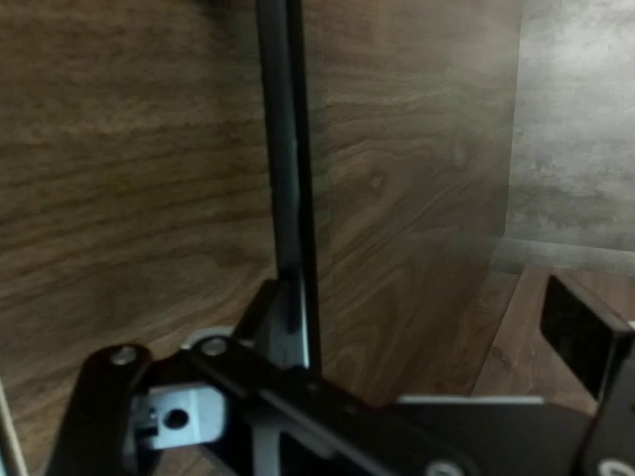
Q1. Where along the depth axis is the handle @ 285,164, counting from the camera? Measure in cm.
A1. Roughly 14.4 centimetres.

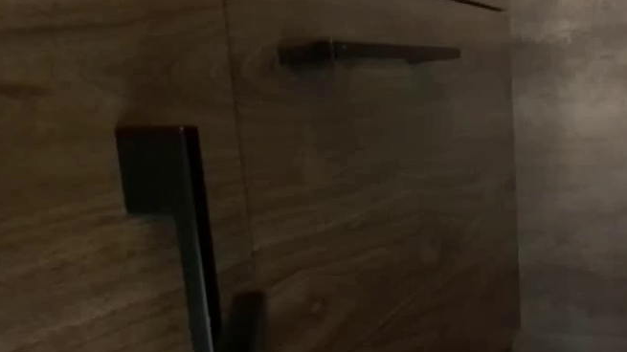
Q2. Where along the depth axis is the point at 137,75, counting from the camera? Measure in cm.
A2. Roughly 28.8 centimetres.

